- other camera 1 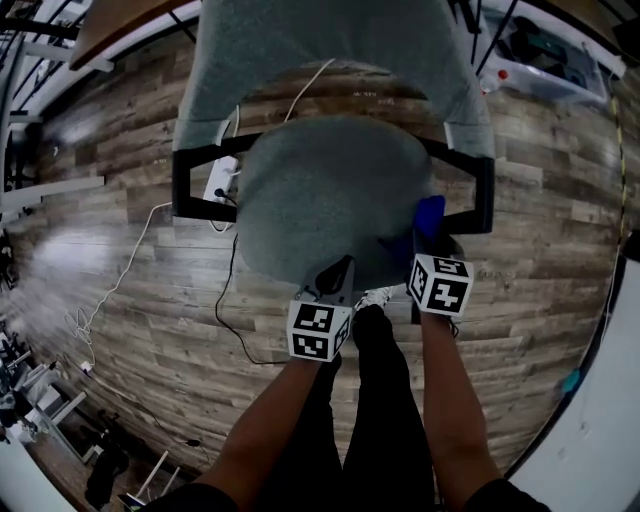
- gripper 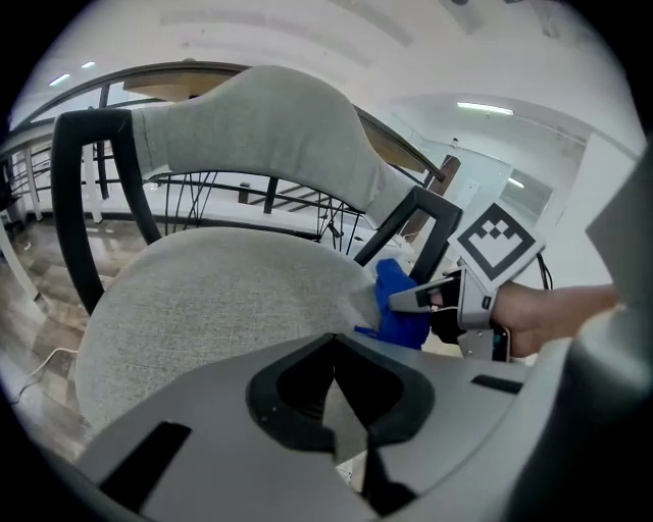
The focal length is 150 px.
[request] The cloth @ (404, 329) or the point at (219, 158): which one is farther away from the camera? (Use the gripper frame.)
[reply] the point at (219, 158)
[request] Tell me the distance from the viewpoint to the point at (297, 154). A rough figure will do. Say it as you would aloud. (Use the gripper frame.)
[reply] thirty-one centimetres
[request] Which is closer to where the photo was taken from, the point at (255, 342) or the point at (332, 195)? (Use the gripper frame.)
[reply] the point at (255, 342)
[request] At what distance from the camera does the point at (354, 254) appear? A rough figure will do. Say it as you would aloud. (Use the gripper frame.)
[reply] eighty-four centimetres
